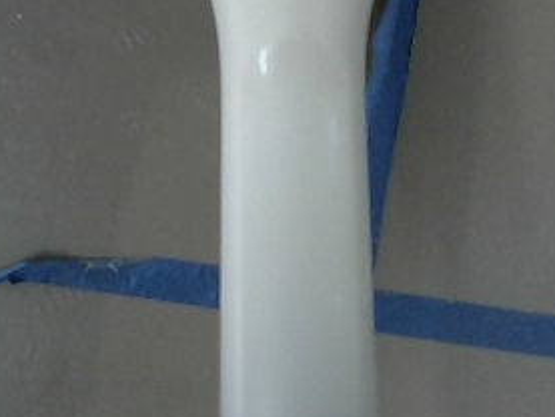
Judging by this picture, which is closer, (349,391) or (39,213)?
(349,391)

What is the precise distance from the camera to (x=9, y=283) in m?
0.207

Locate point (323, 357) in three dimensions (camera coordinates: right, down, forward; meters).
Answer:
(0.007, 0.021, 0.136)

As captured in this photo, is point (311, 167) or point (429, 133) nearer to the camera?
point (311, 167)

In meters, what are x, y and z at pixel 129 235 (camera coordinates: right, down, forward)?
(-0.033, 0.006, 0.207)

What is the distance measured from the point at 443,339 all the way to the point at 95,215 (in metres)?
0.083

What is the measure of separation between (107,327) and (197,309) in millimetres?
21

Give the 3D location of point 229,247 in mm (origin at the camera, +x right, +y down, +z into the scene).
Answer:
(-7, 6, 142)

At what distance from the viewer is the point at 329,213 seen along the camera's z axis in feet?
0.455

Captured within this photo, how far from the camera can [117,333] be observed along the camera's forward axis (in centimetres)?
21.1

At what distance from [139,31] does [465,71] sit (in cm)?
7.2

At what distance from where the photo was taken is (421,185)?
20.7cm

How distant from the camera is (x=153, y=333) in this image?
21.1 centimetres

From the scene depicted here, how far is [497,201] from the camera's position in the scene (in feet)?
0.683

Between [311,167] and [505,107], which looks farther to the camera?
[505,107]

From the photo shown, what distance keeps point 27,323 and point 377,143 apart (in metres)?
0.088

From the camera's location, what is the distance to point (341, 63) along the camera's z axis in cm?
14.1

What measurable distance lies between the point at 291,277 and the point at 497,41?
9.1 cm

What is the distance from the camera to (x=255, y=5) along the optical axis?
14.2 cm

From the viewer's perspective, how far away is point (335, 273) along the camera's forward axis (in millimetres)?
138

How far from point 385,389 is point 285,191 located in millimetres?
92
